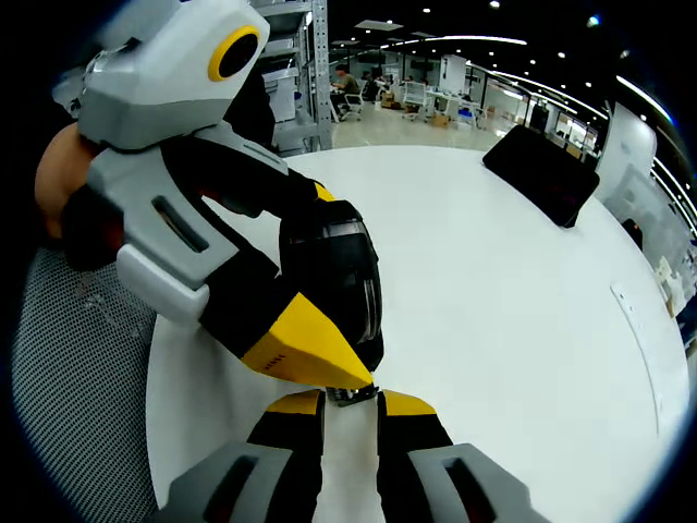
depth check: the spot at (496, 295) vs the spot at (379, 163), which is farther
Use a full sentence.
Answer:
In this photo, of the spot at (496, 295) and the spot at (379, 163), the more distant one is the spot at (379, 163).
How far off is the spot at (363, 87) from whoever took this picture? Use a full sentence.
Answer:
The depth at the spot at (363, 87) is 3.516 meters.
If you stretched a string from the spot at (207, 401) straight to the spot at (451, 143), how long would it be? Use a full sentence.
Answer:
The distance of the spot at (207, 401) from the spot at (451, 143) is about 3.441 meters.
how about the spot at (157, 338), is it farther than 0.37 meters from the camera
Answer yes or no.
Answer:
No.
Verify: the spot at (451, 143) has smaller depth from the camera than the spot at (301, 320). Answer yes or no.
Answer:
No.
